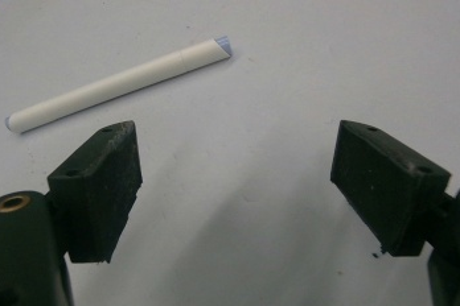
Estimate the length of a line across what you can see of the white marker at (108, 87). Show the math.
True span: about 14.4 cm
Edge pixels: (7, 125), (229, 44)
Span in pixels = sqrt((229 - 7)^2 + (125 - 44)^2) = 236 px
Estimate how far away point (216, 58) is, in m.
0.164
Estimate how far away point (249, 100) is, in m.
0.147
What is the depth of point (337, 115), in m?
0.129
